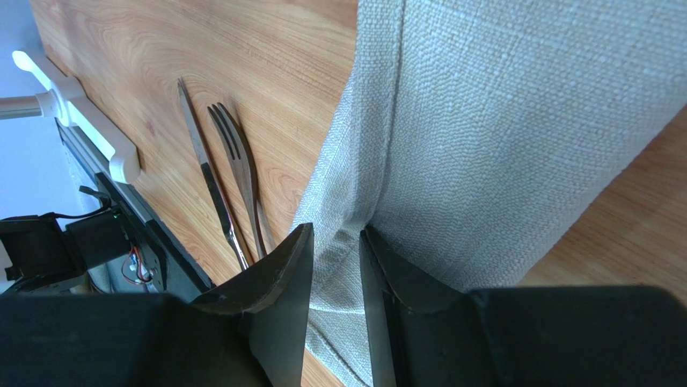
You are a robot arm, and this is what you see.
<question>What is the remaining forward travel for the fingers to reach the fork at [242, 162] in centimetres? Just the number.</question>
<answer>6.5</answer>
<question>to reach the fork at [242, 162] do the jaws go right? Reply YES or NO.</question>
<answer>NO</answer>
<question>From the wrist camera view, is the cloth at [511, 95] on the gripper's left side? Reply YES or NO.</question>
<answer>NO</answer>
